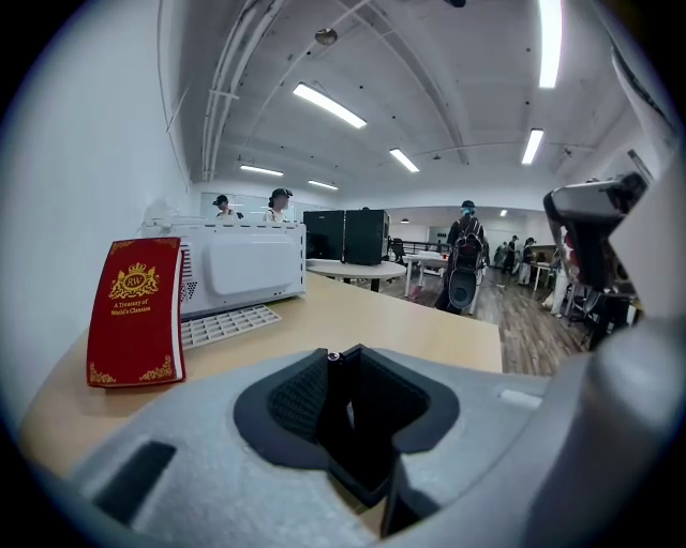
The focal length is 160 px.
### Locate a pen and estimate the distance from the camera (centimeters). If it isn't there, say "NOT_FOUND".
NOT_FOUND

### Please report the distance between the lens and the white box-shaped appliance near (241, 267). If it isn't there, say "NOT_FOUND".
38.1 cm

